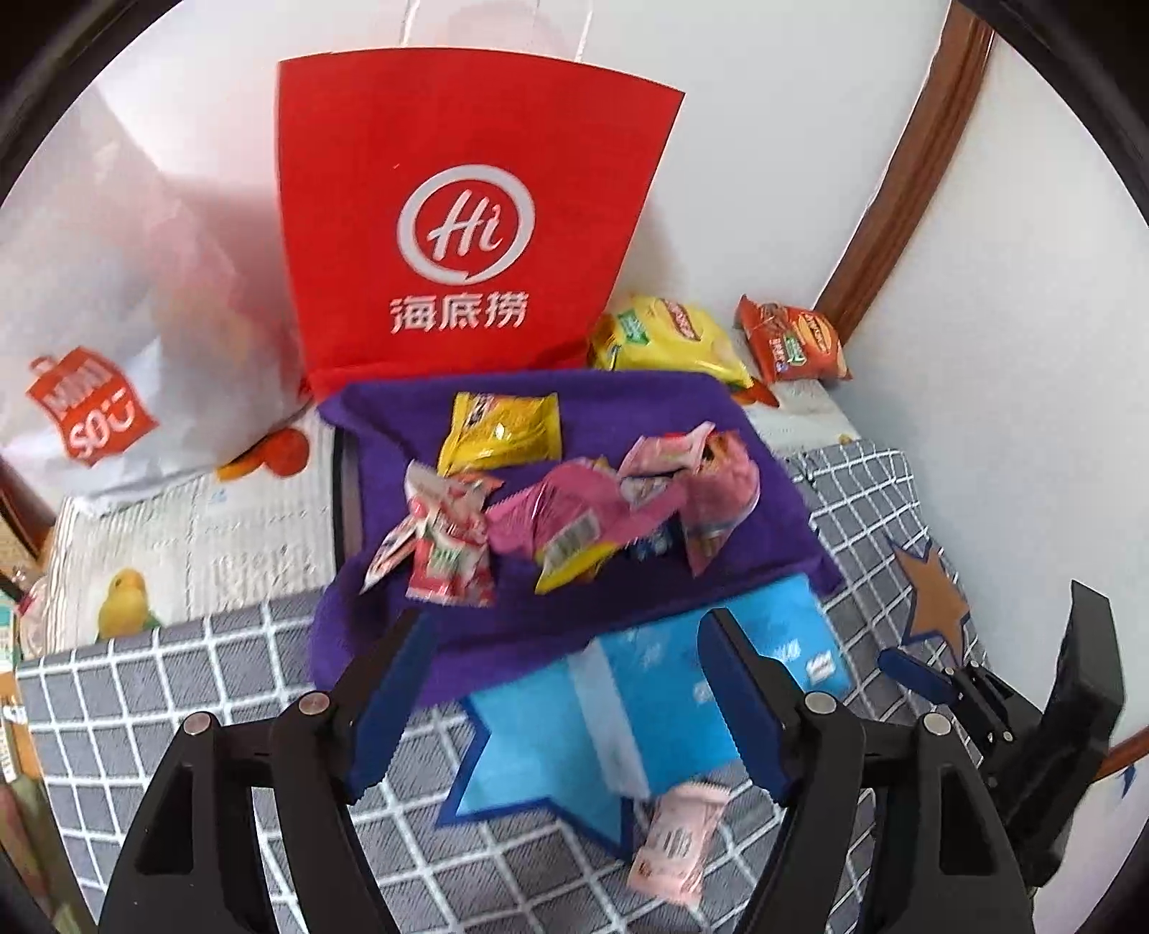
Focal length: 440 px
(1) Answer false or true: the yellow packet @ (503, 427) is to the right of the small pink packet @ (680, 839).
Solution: False
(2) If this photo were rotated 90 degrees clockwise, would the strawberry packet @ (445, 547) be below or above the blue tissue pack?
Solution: Above
